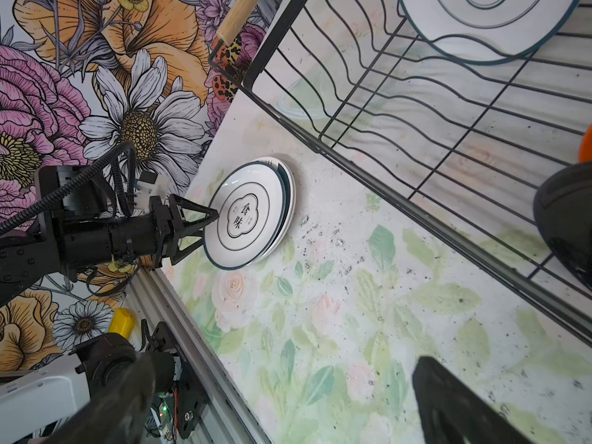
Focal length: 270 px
how far is the white teal-rimmed plate at (507, 8) away from the gripper tips
Give it in mm. Roughly is fine.
Answer:
365mm.
how far is the wooden handle at (234, 19) away from the gripper tips
Give it in mm. Roughly is fine.
Answer:
326mm.
how far is the black plate at (583, 228) away from the gripper tips
Give it in mm. Roughly is fine.
Answer:
187mm.
